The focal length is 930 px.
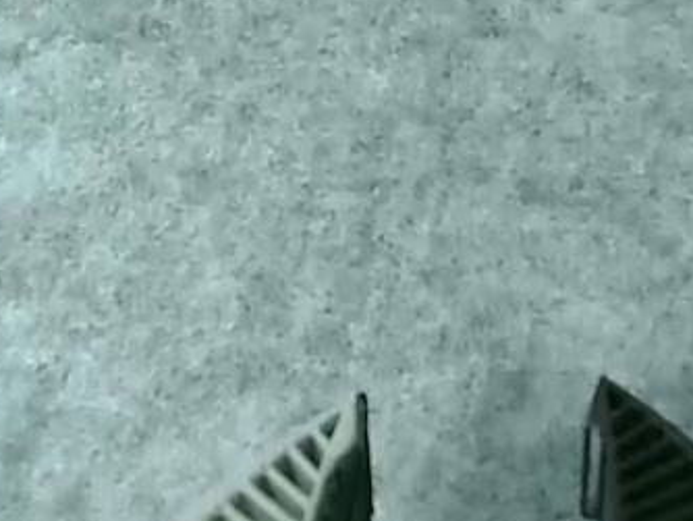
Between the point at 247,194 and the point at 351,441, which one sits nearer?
the point at 351,441

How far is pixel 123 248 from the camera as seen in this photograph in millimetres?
161

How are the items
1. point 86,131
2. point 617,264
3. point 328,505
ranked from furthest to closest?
1. point 86,131
2. point 617,264
3. point 328,505

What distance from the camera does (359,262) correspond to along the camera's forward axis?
0.150 metres

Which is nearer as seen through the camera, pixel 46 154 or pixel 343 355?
pixel 343 355

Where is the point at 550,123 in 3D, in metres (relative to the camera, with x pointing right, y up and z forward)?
(0.033, 0.022, 0.148)

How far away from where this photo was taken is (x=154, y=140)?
16.5 cm

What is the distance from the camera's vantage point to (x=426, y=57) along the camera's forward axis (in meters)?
0.157

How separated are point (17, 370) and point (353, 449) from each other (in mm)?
69

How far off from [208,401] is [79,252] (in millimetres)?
35

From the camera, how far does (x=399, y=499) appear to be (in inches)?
5.42

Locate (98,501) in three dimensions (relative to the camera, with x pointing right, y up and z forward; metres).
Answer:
(-0.038, -0.037, 0.150)

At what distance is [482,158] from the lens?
150 millimetres

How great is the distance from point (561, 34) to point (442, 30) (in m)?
0.020

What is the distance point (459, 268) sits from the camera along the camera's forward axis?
145 mm

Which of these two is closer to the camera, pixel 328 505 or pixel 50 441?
pixel 328 505

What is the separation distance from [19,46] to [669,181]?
11.5cm

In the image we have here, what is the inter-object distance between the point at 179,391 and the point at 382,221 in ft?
0.137

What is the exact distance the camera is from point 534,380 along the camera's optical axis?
5.41 inches

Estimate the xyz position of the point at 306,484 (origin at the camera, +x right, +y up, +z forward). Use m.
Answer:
(-0.005, -0.026, 0.110)

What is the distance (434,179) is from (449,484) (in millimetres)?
48

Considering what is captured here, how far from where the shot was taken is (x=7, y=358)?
16.0 centimetres

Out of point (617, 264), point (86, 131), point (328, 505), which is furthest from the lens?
point (86, 131)
